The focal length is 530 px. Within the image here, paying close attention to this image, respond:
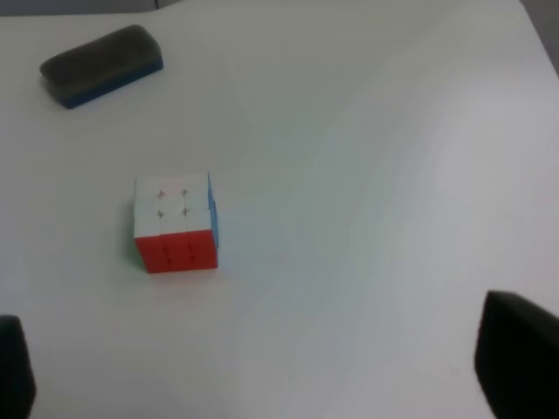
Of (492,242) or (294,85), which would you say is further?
(294,85)

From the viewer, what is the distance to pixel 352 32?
0.56 metres

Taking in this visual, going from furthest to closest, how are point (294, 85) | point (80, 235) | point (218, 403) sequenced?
point (294, 85) → point (80, 235) → point (218, 403)

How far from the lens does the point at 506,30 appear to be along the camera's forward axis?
562 millimetres

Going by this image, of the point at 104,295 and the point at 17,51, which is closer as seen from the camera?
the point at 104,295

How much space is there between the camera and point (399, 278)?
0.40 meters

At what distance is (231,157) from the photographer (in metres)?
0.47

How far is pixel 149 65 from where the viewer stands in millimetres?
528

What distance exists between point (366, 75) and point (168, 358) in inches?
12.85

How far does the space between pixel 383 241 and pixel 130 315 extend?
0.645 ft

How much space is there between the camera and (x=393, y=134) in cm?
48.1

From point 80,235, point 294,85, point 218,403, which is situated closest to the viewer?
point 218,403

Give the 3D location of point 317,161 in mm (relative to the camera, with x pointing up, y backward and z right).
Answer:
(52, -465, 29)

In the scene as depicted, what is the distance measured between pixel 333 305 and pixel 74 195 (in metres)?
0.23

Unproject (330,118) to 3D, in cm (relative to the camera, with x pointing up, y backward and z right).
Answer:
(9.4, -49.4, 4.2)

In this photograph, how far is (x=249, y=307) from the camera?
387 millimetres

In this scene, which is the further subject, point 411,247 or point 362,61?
point 362,61

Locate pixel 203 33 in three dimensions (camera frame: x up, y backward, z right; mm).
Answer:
(198, -570, -85)

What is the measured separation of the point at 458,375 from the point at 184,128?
1.011ft

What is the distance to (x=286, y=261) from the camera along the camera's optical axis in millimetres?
409

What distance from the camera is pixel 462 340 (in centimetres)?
37.1

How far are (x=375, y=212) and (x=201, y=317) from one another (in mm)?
161

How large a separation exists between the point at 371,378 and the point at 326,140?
216mm
